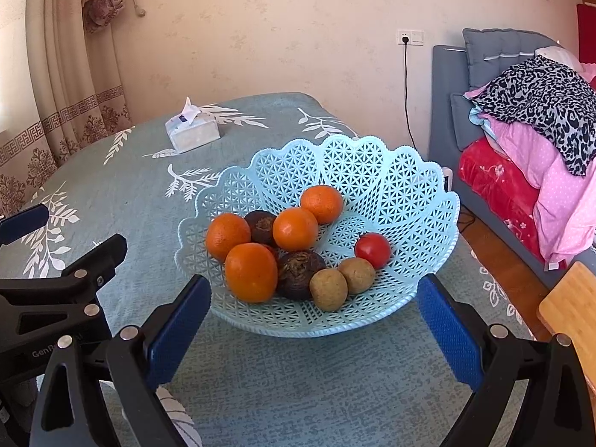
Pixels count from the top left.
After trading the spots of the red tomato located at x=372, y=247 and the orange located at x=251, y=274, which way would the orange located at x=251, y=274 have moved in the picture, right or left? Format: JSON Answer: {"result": "right"}
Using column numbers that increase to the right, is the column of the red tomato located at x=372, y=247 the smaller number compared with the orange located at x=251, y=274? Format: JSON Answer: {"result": "no"}
